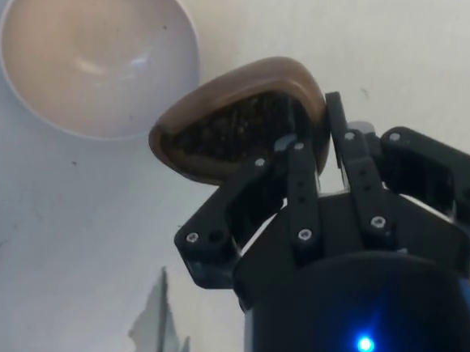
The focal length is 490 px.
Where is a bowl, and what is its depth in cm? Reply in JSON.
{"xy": [98, 59], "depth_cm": 35.0}
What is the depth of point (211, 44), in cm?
37.0
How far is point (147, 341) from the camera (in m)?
0.586
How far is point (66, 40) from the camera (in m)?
0.336
